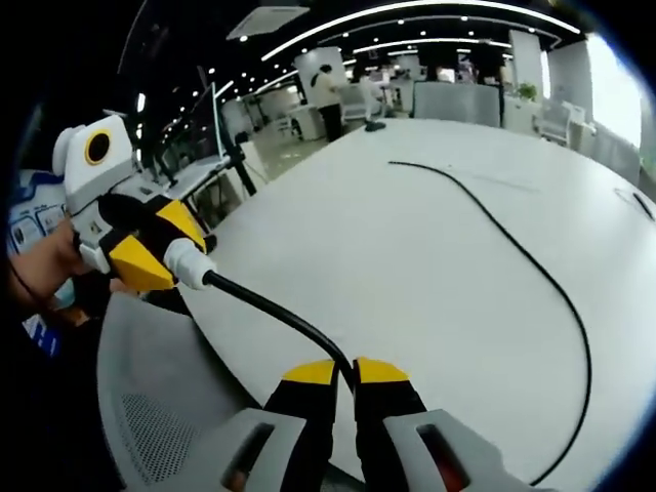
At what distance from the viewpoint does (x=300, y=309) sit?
0.934ft

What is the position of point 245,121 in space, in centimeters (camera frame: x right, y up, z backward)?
(-236.0, 340.8, -440.1)

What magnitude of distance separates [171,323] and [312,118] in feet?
13.417

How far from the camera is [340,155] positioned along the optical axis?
0.679 meters

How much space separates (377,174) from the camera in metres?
0.507

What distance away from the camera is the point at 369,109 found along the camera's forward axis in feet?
7.705

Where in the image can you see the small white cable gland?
[191, 265]

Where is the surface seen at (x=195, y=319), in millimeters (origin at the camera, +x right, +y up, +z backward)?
(-261, -118, -322)

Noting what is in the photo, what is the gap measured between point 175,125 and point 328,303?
5.909m

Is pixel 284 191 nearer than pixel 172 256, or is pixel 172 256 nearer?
pixel 172 256

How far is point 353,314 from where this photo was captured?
0.259 m

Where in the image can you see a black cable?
(513, 240)

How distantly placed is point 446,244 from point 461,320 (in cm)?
12.6

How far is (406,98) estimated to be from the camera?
408.6 cm

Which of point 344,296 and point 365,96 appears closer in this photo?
point 344,296

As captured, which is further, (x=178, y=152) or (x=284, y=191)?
(x=178, y=152)

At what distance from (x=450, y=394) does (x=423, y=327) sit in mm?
83

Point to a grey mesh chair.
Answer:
(154, 410)

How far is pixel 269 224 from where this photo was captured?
466mm

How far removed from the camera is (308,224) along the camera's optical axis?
422mm
